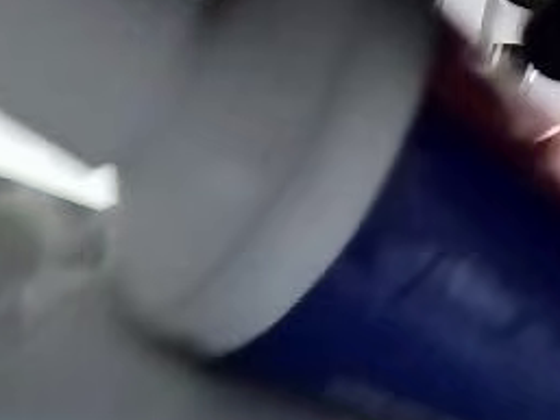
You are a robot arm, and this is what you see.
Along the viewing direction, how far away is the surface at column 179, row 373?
around 65 mm

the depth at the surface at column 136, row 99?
around 68 mm

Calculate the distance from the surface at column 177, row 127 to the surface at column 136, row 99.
around 5 mm

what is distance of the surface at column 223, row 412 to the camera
around 64 mm

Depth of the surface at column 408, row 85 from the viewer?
around 64 mm

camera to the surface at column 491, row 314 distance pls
around 72 mm

